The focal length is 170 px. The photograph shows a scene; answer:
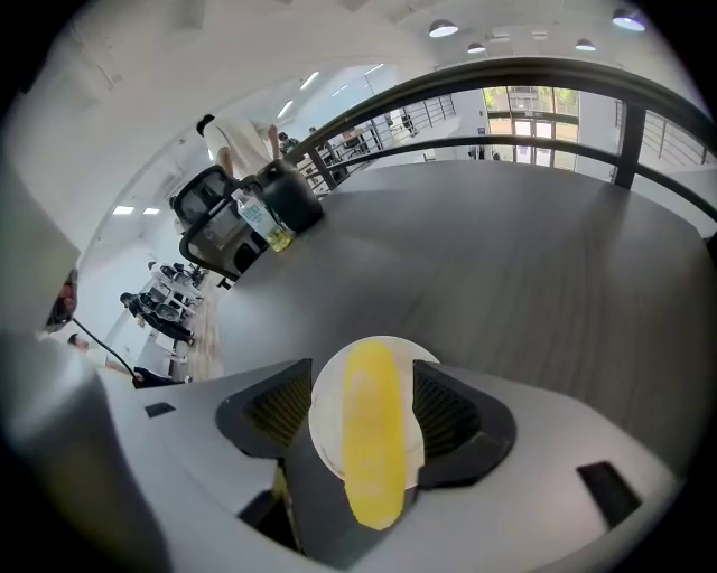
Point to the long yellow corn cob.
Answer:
(370, 449)

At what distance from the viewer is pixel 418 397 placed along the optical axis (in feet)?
0.261

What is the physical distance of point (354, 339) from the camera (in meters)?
0.196

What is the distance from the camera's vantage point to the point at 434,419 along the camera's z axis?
0.064m

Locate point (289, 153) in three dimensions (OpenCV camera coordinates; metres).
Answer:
(-0.413, -0.778, 0.826)

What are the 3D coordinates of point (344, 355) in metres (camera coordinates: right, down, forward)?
(-0.015, 0.075, 0.168)

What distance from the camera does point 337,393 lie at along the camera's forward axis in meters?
0.154

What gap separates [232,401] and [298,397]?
4.6cm

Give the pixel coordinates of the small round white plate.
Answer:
(326, 422)

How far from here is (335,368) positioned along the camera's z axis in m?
0.166

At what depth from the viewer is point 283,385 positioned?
63 millimetres

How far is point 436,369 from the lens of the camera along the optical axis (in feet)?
0.224

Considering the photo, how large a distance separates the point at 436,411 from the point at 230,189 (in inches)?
35.79

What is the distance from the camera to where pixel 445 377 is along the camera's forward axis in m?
0.061

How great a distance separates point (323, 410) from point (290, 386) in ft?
0.379

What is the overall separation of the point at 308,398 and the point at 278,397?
0.036 meters
